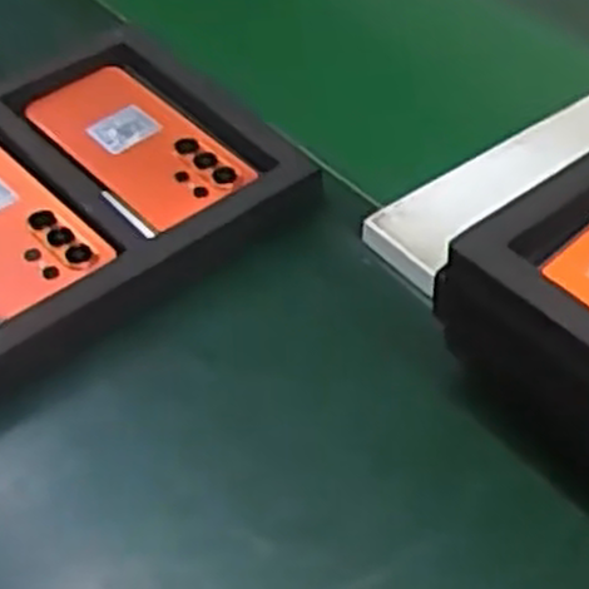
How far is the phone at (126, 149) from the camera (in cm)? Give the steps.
Opposite edges: (24, 112), (256, 177)
Physical size parallel to the image plane ≈ 16.1 cm
Apparent size = √((256 − 24)² + (177 − 112)²) = 241 px
Focal length ≈ 970 px
Depth = focal length × physical size / apparent size = 970 × 16.1 / 241 = 64.8 cm
